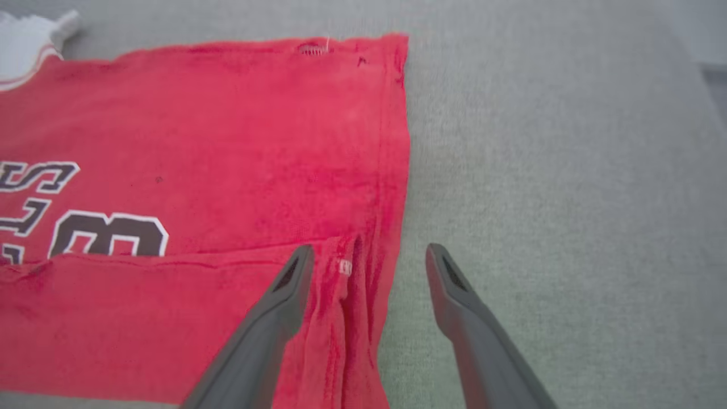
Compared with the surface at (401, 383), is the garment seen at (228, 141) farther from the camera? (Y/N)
Y
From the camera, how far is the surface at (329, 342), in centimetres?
13.1 cm from the camera.
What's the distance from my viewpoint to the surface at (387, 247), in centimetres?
Somewhere near 15.1 cm.
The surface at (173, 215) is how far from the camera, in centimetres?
It's 16.2 cm away.
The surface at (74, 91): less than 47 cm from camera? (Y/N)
Y
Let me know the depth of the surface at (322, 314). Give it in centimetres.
It's about 13.5 cm away.
